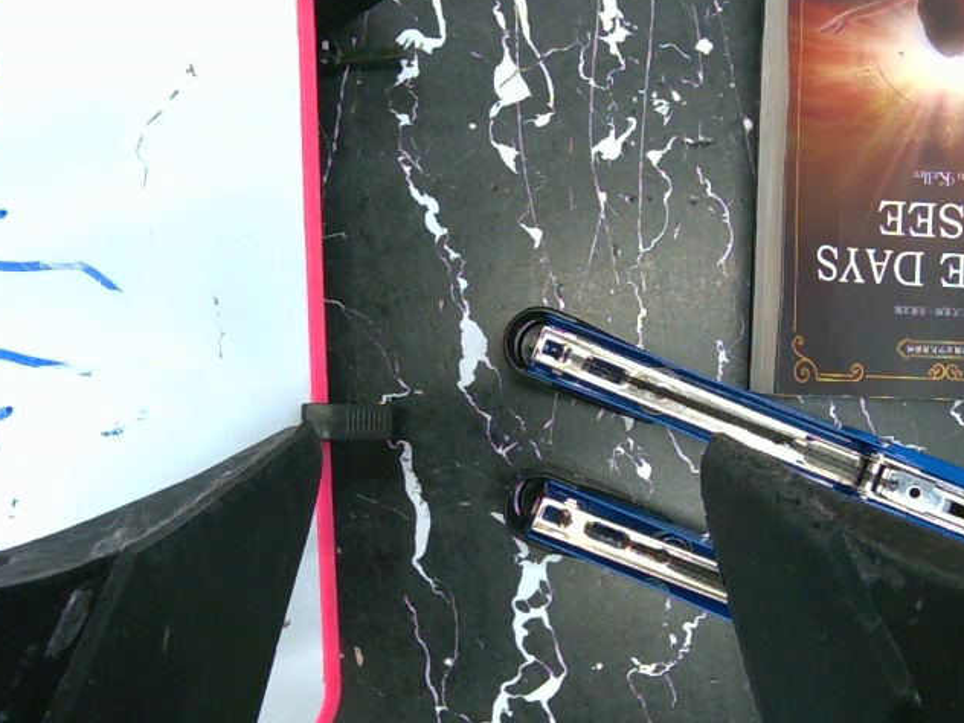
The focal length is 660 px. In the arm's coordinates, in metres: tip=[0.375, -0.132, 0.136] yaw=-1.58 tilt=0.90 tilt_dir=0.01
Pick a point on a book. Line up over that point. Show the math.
Book: pixel (952, 124)
Going straight down, the gripper lands at: (515, 414)
Offset right in the picture ≈ 0.168 m
Offset up in the picture ≈ 0.113 m
Picture right, in the arm's axes = (cos(yaw), sin(yaw)) = (cos(-1.58), sin(-1.58)) = (-0.009, -1.000)
Picture up, in the arm's axes = (-sin(yaw), cos(yaw)) = (1.000, -0.009)
Move = offset right · picture right + offset up · picture up = 0.168 · (-0.009, -1.000) + 0.113 · (1.000, -0.009) = (0.111, -0.169) m
New position = tip + move = (0.375, -0.132) + (0.111, -0.169) = (0.486, -0.301) m
Length of the move = √(0.111² + (-0.169)²) = 0.202 m
Lined up before moving (within 0.02 m)? 0.202 ≥ 0.02, so no
